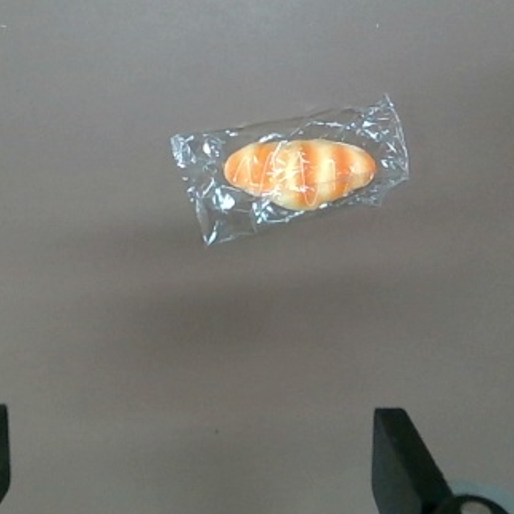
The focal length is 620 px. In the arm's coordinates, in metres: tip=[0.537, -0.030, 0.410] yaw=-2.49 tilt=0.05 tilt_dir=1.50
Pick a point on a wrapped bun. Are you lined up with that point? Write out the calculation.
Wrapped bun: at (299, 170)
Spot straight below the gripper: (231, 157)
Error right in the image ≈ 0.058 m
Error up in the image ≈ -0.009 m
Image right, in the arm's axes = (cos(yaw), sin(yaw)) = (cos(-2.49), sin(-2.49)) = (-0.795, -0.606)
Image up, in the arm's axes = (-sin(yaw), cos(yaw)) = (0.606, -0.795)
Move = error right × image right + error up × image up = 0.058 × (-0.795, -0.606) + (-0.009) × (0.606, -0.795) = (-0.052, -0.028) m
New position = tip + move = (0.537, -0.030) + (-0.052, -0.028) = (0.485, -0.058) m
Distance to move = √((-0.052)² + (-0.028)²) = 0.059 m
Lined up (within 0.02 m)? 0.059 ≥ 0.02, so no
